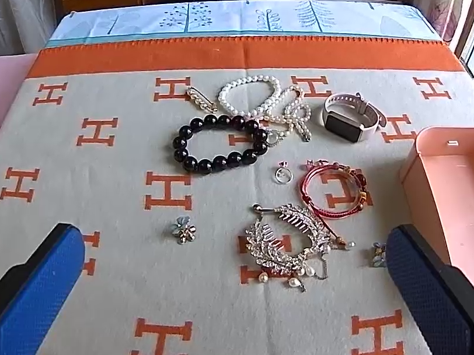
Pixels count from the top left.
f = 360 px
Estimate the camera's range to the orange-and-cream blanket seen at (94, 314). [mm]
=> 258 mm
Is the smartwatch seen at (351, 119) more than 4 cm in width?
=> yes
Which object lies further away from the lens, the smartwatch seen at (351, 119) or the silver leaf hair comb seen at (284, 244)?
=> the smartwatch
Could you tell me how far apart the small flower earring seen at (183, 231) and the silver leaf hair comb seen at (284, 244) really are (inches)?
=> 3.6 in
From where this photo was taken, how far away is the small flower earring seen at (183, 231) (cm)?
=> 30.8 cm
